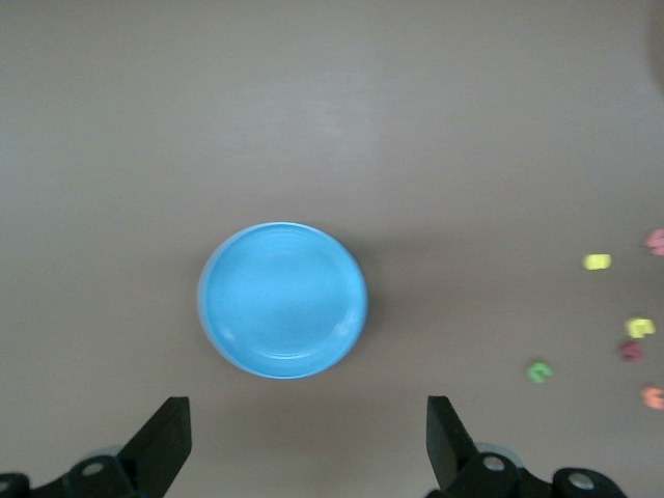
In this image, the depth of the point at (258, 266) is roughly 19.4 inches.
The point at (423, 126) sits 18.7 inches from the camera.
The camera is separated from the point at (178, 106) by 18.2 inches.
